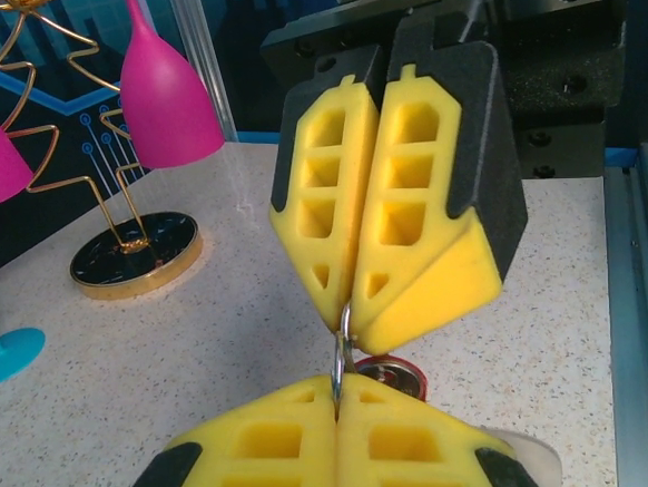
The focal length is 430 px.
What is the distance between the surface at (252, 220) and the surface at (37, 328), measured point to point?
roughly 26.9 centimeters

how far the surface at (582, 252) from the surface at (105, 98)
Close to 69.9 centimeters.

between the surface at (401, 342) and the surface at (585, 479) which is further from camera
The surface at (585, 479) lies farther out.

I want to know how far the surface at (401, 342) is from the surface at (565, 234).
Approximately 42.4 centimeters.

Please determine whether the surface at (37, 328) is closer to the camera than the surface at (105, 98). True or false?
True

